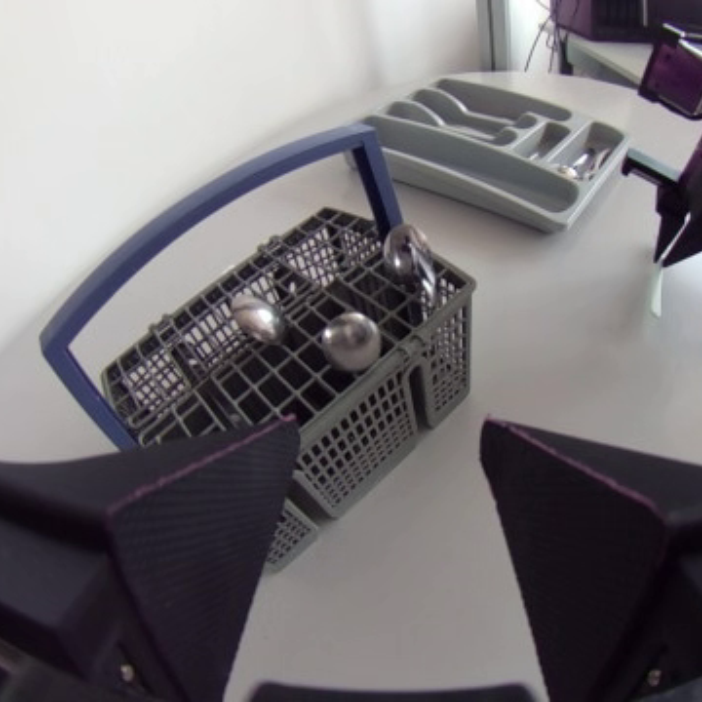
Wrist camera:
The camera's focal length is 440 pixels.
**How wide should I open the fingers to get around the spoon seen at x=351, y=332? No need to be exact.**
1 in

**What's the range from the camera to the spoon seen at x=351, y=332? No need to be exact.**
8 in

